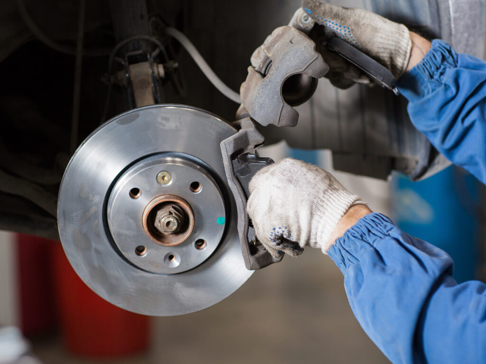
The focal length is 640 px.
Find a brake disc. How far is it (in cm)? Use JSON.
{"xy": [153, 213], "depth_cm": 77.3}
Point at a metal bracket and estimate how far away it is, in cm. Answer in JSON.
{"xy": [239, 187], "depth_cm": 77.5}
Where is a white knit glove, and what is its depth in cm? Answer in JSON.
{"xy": [296, 206], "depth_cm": 77.5}
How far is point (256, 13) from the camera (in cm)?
107.3
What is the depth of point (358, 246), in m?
0.728
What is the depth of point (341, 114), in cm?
114.4
